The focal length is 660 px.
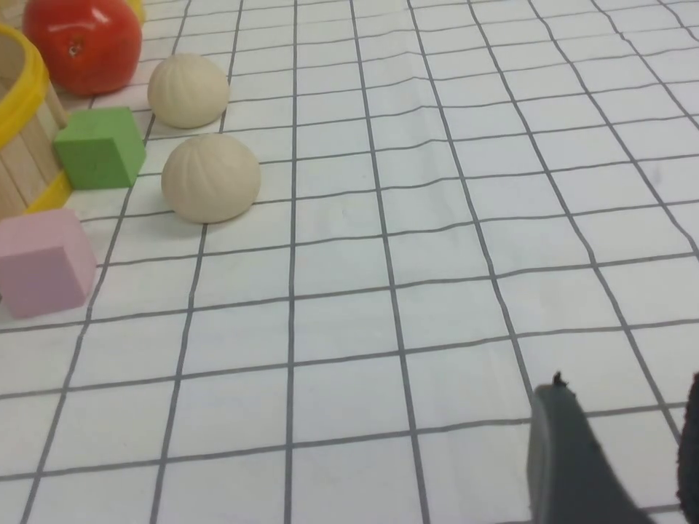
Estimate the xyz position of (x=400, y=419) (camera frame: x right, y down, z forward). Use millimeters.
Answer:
(20, 63, 260)

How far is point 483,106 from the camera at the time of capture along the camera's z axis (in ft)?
1.392

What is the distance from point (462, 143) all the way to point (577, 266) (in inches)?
4.71

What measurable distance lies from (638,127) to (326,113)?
19.4 cm

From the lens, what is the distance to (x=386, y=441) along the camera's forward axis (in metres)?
0.254

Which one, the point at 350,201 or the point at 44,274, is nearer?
the point at 44,274

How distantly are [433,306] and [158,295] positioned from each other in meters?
0.135

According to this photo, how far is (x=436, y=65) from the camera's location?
18.59 inches

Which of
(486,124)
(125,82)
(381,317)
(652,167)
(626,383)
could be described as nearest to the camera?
(626,383)

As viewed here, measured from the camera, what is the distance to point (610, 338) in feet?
0.911

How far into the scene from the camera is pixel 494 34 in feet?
1.639

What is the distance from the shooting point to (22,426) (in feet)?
0.909

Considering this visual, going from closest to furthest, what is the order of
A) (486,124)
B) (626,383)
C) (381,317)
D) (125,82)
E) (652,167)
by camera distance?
(626,383), (381,317), (652,167), (486,124), (125,82)

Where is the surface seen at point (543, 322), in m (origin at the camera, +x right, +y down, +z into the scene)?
(0.085, 0.026, 0.288)

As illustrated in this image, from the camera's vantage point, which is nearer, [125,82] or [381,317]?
[381,317]

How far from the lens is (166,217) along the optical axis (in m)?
0.373

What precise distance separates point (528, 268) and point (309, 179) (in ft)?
0.460

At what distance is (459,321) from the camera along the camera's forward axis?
294mm

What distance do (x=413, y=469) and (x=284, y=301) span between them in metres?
0.107

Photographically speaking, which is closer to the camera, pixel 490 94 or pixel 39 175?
pixel 39 175

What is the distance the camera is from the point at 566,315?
28.9 centimetres

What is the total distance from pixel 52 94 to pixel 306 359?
0.230 m

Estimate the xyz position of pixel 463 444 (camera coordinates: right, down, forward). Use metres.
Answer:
(0.043, 0.070, 0.250)
